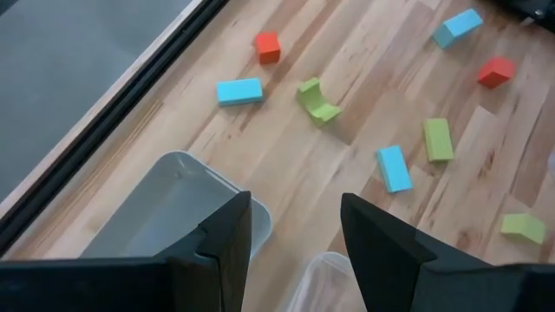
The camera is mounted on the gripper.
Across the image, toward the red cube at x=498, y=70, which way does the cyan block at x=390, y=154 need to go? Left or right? Right.
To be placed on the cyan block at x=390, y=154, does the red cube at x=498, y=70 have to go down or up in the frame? Down.
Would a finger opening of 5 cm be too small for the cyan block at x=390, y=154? No.
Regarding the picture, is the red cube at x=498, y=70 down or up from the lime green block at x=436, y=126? Up.
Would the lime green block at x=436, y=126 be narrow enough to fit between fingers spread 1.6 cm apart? No.
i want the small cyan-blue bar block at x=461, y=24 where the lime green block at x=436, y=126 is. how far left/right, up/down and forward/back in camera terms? Left 5.5 cm; down 15.9 cm; back 2.6 cm.
